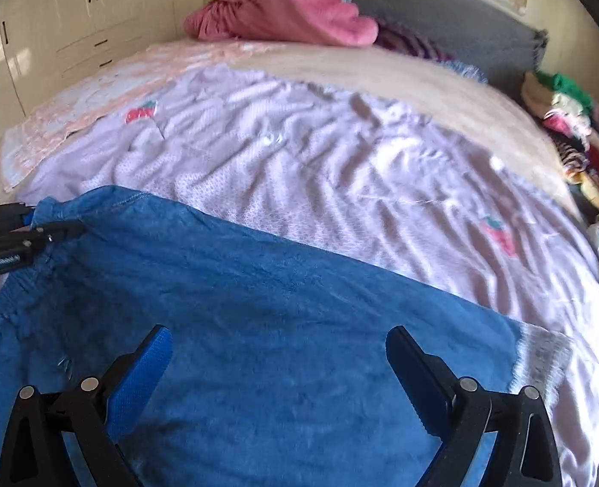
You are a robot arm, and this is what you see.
Depth estimate for the spot at pixel (x=261, y=427), please.
=> 11.9 cm.
Find the distance between the spot at pixel (x=261, y=427) and the spot at pixel (x=470, y=126).
=> 65.7 cm.
i need the depth for the spot at pixel (x=101, y=129)
=> 30.1 cm.
Find which of the spot at pixel (x=345, y=167) and the spot at pixel (x=131, y=99) lies farther from the camera.
=> The spot at pixel (x=131, y=99).
camera to the spot at pixel (x=338, y=135) distance pls
=> 30.4 cm.
For this image, determine the depth of the spot at pixel (x=148, y=270).
=> 16.1 cm.
What depth would a depth sensor at the camera report for the spot at pixel (x=470, y=126)?
=> 46.5 cm.
Give an estimate of the distance between the spot at pixel (x=148, y=270) and the spot at pixel (x=338, y=135).
=> 25.9 cm.
